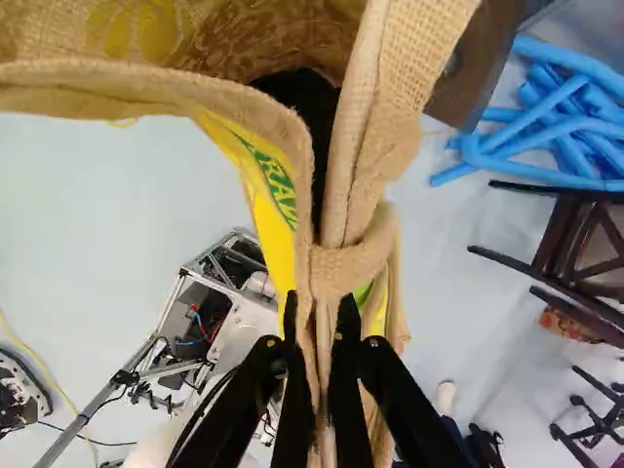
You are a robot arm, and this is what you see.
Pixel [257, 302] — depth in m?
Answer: Relative to the camera, pixel [257, 302] sits at a depth of 0.70 metres.
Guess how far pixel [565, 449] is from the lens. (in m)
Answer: Pixel [565, 449] sits 1.81 metres from the camera.
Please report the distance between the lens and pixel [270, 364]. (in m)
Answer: The depth of pixel [270, 364] is 0.12 metres.
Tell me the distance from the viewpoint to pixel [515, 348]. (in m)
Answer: Pixel [515, 348] has a depth from the camera of 1.48 metres.
